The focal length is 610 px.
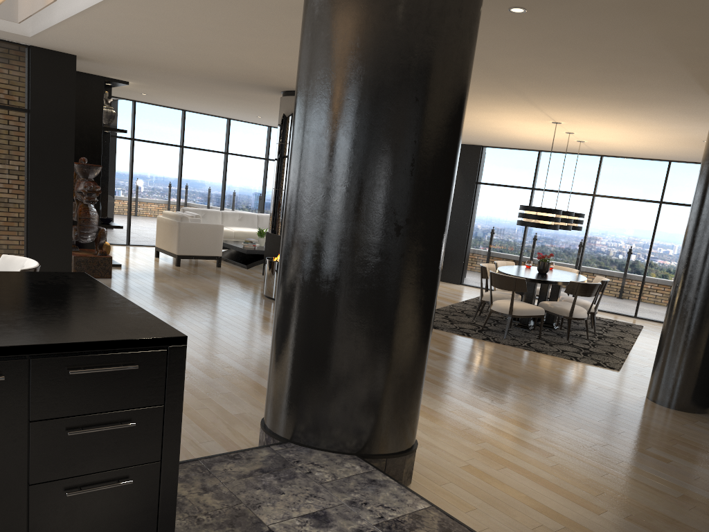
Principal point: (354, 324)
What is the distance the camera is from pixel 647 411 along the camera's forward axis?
5.48 metres

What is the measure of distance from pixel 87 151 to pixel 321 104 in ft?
23.1

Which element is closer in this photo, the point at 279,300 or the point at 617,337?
the point at 279,300

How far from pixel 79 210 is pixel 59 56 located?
198 centimetres

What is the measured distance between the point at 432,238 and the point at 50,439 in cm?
201

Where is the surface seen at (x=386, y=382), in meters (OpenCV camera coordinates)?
(0.17, 0.31, 3.22)

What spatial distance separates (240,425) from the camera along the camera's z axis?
404 cm

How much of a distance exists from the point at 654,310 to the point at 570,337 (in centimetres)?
342

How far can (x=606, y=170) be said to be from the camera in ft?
35.5

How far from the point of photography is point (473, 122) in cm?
871

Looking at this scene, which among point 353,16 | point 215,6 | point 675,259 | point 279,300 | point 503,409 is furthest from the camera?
point 675,259

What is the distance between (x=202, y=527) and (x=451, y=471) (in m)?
1.78

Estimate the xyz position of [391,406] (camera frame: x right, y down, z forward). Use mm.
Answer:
(198, 440, 3266)

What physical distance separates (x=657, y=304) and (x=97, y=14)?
31.5 feet

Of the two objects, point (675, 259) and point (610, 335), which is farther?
point (675, 259)

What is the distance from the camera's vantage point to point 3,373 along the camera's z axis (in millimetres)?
1688

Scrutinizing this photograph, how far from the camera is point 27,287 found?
2.42 metres

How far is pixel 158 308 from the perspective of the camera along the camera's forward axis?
706 cm

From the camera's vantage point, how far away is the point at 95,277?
8.36 metres

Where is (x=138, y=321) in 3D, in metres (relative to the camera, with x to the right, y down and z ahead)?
(-0.75, -0.01, 2.12)

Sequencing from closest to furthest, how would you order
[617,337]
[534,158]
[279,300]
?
1. [279,300]
2. [617,337]
3. [534,158]

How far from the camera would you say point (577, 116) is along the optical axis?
7022 millimetres

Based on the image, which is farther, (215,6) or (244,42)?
(244,42)
